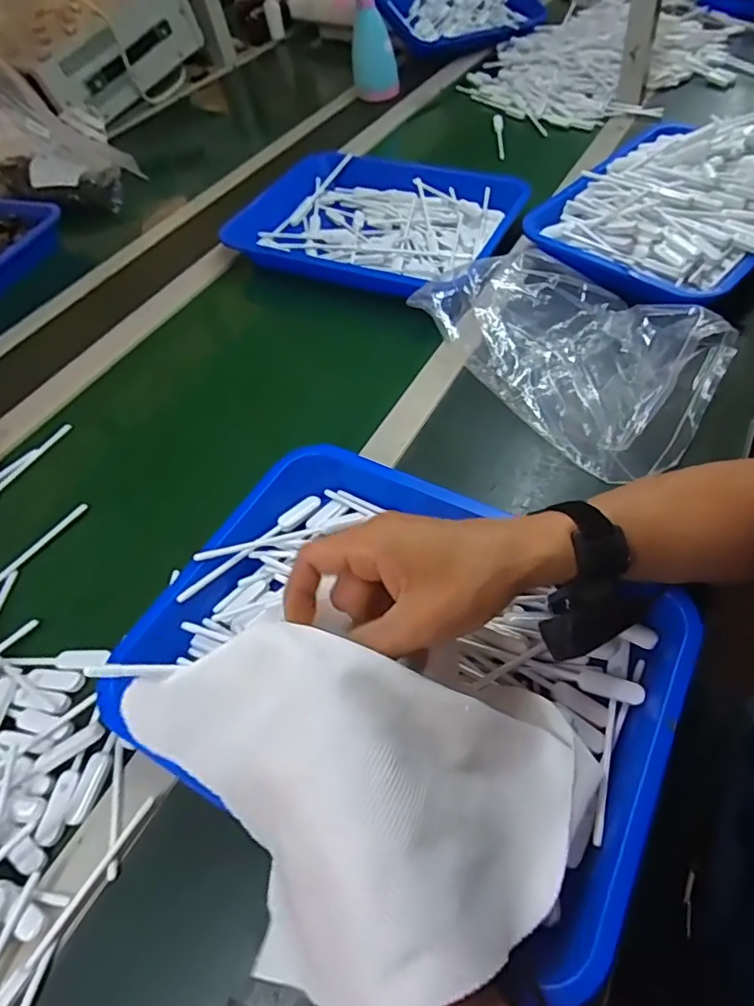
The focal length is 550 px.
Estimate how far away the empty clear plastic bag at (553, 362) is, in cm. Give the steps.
Opposite edges: (414, 293), (695, 433)
Actual span ≈ 32.8 cm
Span in pixels = √((695 − 414)² + (433 − 293)²) = 314 px
Distance = focal length × actual span ÷ span in pixels = 550 × 32.8 ÷ 314 = 57.5 cm
